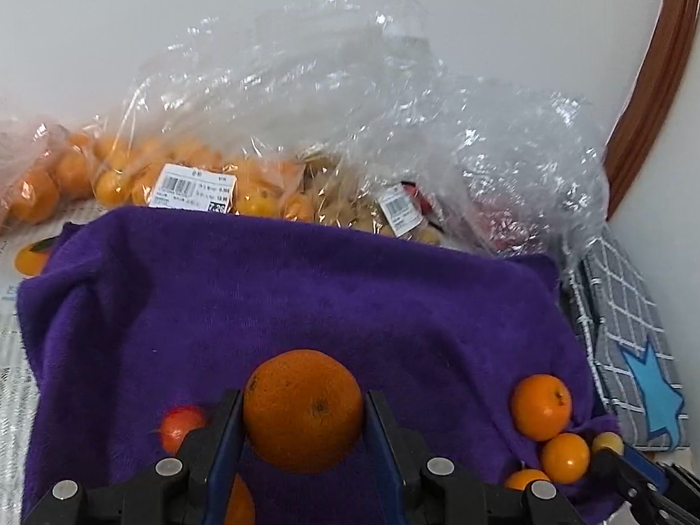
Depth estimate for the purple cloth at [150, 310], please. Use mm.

184 mm.

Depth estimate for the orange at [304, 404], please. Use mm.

103 mm.

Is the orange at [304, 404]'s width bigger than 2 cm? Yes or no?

Yes.

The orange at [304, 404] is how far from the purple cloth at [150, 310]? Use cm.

12.1 cm.

